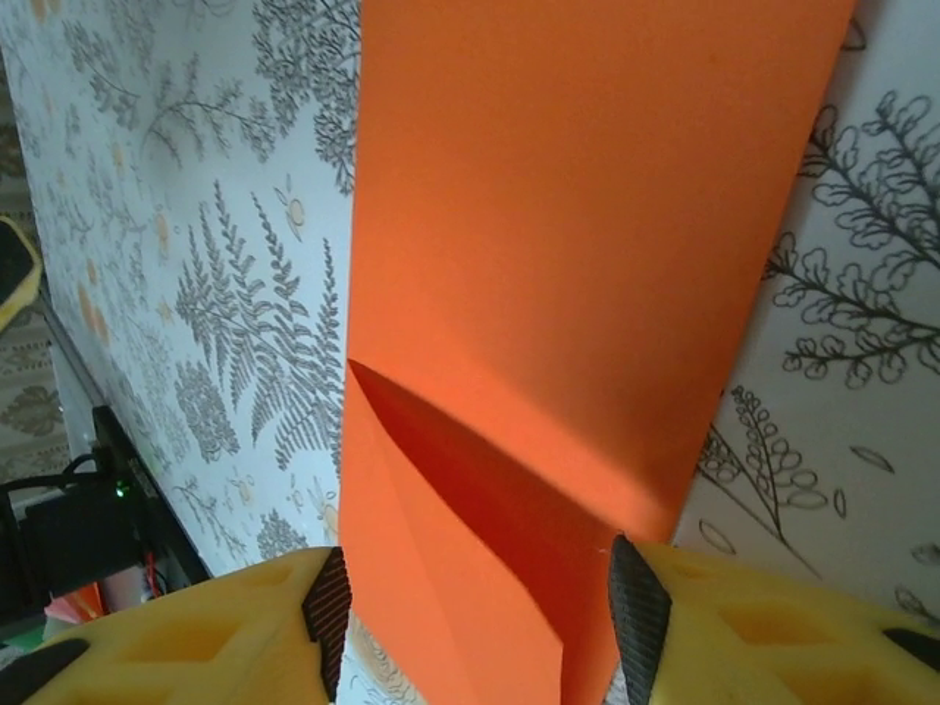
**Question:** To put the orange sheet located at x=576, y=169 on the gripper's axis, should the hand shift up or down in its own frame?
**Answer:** up

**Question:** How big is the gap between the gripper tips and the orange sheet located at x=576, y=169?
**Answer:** 0.067 m

